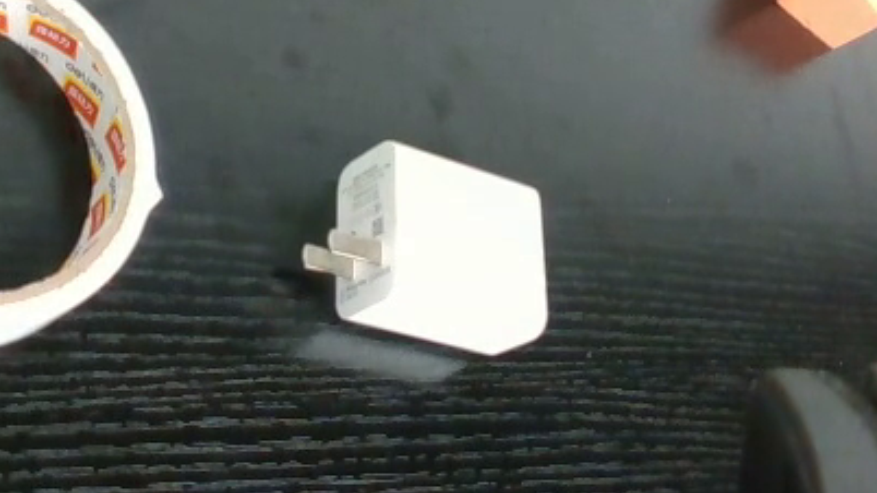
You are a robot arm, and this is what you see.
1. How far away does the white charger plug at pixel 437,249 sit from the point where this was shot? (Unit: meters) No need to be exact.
0.35 m
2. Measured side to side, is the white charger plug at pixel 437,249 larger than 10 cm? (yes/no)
no
